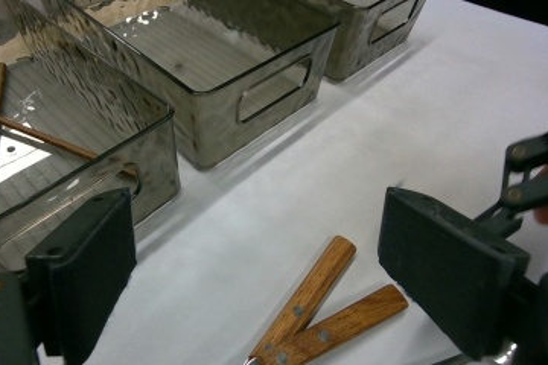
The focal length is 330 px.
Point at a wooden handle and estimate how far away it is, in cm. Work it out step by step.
Pixel: (293, 320)
Edge pixels: (294, 294), (317, 310)
Span in pixels = sqrt((317 - 294)**2 + (310 - 294)**2) = 28 px
Actual span ~ 1.5 cm
Distance = focal length * actual span / span in pixels = 330 * 1.5 / 28 = 17.7 cm
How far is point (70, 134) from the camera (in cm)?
28.1
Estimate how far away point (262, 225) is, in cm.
23.5
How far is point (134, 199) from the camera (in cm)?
21.0
